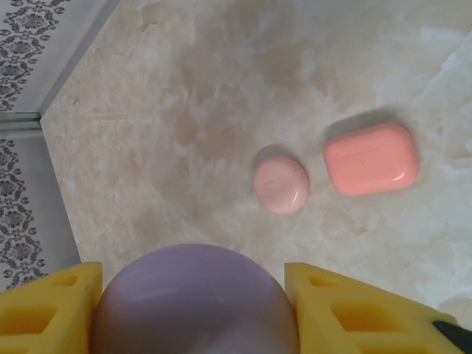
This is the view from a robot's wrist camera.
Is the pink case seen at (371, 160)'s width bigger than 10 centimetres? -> no
